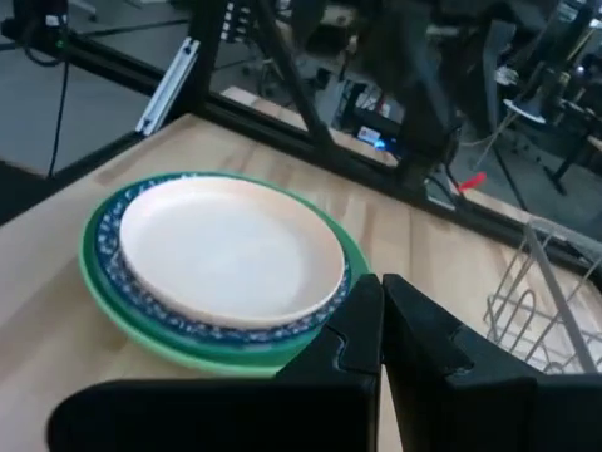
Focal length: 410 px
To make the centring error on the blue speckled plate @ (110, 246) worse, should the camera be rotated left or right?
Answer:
right
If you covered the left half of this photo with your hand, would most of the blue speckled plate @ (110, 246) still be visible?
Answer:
no
